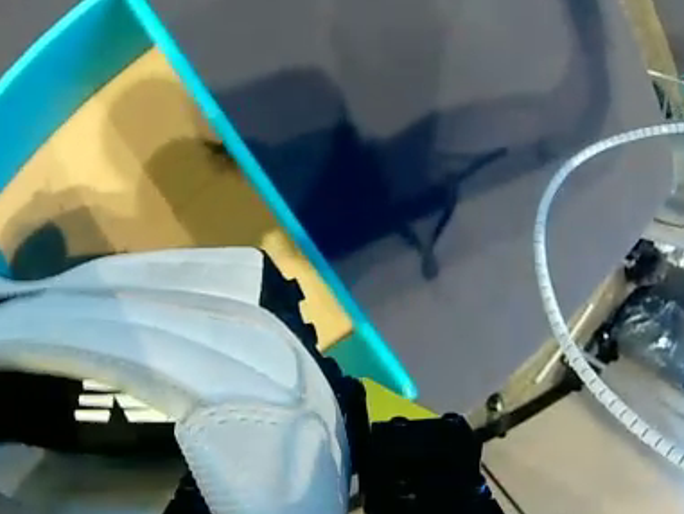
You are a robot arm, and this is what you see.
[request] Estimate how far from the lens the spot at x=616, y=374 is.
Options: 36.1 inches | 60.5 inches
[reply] 60.5 inches
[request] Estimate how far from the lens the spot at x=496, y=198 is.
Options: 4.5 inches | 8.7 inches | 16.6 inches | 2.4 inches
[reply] 16.6 inches
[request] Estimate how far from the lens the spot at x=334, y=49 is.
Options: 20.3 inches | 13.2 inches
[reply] 13.2 inches
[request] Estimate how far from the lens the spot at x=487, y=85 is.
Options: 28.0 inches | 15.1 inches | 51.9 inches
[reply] 15.1 inches
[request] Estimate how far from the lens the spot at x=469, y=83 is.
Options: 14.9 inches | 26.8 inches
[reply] 14.9 inches
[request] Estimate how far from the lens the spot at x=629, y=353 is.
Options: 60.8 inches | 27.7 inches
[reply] 60.8 inches
